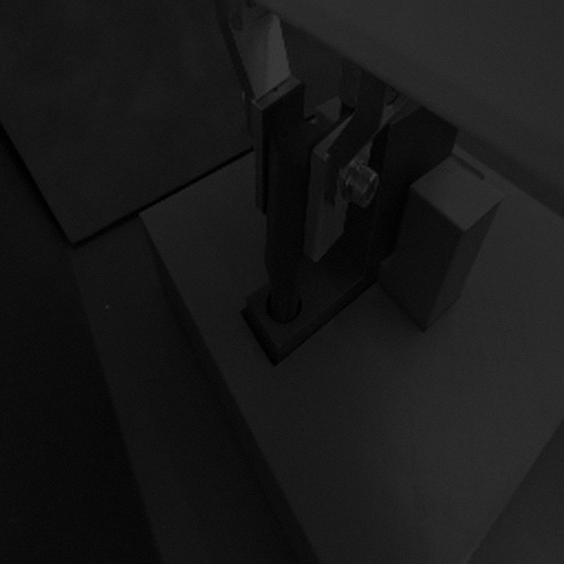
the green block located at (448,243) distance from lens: 16 cm.
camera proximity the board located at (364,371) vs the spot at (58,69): The board located at (364,371).
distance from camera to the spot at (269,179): 14 cm.
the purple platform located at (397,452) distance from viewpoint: 15 cm.
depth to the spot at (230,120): 35 cm.
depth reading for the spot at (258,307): 18 cm.
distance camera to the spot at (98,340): 25 cm.
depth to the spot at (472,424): 16 cm.
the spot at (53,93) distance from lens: 29 cm.
